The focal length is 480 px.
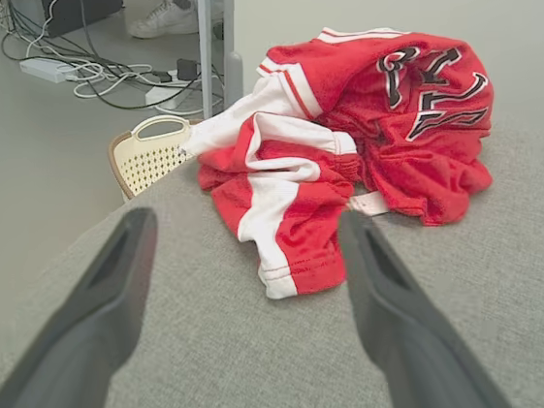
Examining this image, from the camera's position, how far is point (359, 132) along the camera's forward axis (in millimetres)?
355

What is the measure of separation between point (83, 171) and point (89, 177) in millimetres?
36

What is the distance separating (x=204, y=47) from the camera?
3.820 feet

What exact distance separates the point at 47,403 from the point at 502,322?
0.253 metres

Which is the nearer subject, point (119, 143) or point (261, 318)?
point (261, 318)

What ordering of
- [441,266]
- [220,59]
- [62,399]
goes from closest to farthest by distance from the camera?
[62,399] < [441,266] < [220,59]

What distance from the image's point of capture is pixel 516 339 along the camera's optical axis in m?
0.251

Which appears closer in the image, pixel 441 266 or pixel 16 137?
pixel 441 266

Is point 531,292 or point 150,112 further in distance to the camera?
point 150,112

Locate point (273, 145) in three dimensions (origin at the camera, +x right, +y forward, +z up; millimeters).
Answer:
(1, 336, 41)

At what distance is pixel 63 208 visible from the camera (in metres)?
1.010

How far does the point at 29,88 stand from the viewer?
5.009ft

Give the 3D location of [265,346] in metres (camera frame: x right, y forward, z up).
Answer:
(-0.004, 0.254, -0.076)

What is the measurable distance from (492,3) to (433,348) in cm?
79.0

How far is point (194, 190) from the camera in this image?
14.56 inches

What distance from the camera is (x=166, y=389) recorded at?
238 millimetres

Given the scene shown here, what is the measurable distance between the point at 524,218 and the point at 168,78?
1.341 meters

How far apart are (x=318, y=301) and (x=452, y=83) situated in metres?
0.183

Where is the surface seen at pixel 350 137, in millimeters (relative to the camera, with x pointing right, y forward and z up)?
(54, 331, 47)

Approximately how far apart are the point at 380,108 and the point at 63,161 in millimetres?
1023

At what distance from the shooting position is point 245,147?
0.326 m

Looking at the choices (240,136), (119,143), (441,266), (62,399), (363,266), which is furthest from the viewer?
(119,143)

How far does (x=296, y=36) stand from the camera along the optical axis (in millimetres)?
927
